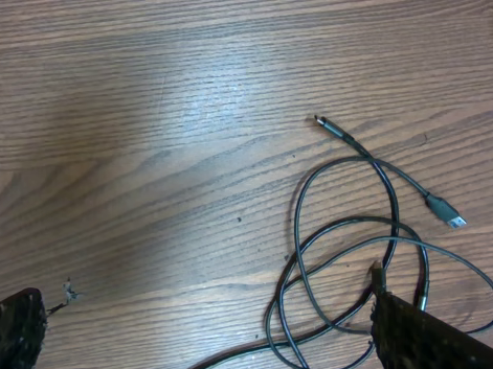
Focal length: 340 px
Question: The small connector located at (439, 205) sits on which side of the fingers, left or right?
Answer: That's right.

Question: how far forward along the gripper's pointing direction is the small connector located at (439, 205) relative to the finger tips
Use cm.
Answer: 20.5 cm from the fingertips.

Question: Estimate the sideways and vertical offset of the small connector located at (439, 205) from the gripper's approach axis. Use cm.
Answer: Move the gripper 21.0 cm to the right and 8.0 cm down.

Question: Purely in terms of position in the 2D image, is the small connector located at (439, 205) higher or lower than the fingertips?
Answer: In the 2D image, the small connector located at (439, 205) appears higher than the fingertips.

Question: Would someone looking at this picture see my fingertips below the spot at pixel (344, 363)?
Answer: No.

